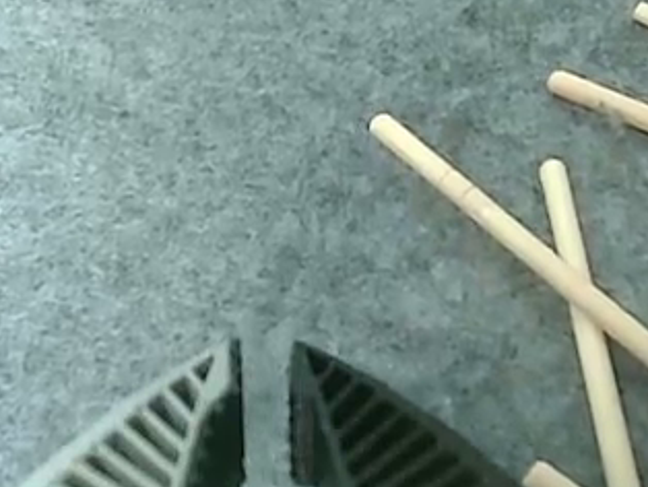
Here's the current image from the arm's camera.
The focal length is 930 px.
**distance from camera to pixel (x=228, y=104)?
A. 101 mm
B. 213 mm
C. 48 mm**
B

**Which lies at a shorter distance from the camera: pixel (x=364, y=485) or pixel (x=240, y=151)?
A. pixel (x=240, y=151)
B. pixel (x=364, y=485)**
B

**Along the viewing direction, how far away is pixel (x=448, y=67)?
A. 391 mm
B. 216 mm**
B

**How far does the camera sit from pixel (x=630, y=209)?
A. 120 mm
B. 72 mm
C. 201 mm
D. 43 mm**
C

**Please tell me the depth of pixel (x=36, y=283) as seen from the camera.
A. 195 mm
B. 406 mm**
A

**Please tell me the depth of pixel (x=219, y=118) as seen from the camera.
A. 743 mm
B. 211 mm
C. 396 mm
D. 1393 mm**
B

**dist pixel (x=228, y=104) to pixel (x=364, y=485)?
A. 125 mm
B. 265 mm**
A

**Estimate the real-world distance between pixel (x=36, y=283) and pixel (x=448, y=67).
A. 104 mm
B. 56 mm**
A

